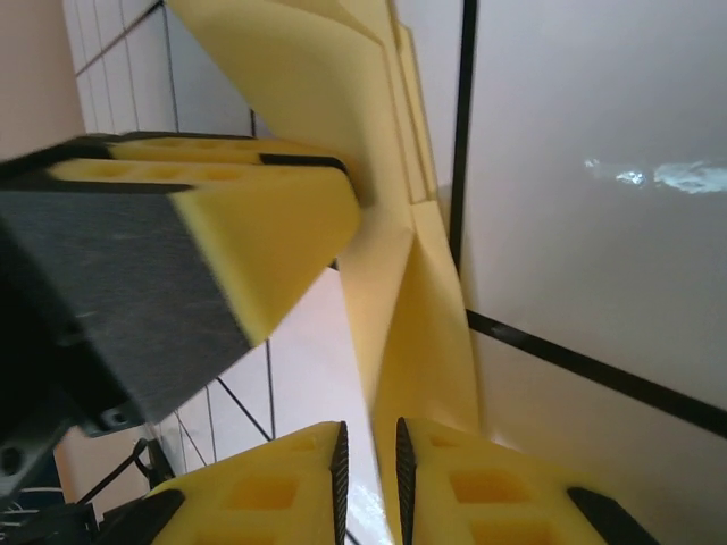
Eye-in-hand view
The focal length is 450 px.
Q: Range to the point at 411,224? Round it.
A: 10 cm
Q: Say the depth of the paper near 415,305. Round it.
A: 11 cm
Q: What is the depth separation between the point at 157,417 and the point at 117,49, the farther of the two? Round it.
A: 22 cm
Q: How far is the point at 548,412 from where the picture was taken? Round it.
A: 8 cm
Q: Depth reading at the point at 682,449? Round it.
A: 7 cm
